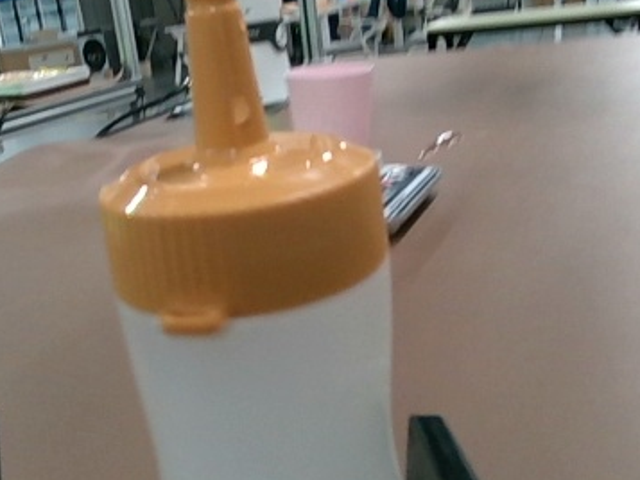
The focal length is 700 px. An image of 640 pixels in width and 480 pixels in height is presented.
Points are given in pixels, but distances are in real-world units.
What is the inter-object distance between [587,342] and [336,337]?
278mm

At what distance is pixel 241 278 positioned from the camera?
11.4 centimetres

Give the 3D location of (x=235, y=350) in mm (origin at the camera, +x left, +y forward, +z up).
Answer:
(15, 120, -19)

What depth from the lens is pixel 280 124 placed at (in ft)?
3.40

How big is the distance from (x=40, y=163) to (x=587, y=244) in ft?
2.46

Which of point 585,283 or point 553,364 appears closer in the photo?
point 553,364

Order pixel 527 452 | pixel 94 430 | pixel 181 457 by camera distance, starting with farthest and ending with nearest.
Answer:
pixel 94 430, pixel 527 452, pixel 181 457

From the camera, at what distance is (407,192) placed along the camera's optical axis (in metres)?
0.57

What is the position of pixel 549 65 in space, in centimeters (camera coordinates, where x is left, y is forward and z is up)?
(-41.7, 128.4, 32.1)

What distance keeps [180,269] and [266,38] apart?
110.1cm

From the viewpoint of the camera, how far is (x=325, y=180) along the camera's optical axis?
0.12 meters

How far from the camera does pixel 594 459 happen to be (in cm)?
28.7

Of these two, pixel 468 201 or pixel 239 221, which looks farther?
pixel 468 201

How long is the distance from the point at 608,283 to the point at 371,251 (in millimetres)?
344

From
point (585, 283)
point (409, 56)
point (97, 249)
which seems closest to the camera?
point (585, 283)

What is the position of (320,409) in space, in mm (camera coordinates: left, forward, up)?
(0, 130, -30)

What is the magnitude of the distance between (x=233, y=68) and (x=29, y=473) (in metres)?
0.25

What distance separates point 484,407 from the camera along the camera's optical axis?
325mm

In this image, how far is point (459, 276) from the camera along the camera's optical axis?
1.501ft

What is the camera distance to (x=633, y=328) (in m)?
0.38

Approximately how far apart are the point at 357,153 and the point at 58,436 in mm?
264

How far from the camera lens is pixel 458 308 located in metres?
0.42

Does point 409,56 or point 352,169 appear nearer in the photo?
point 352,169
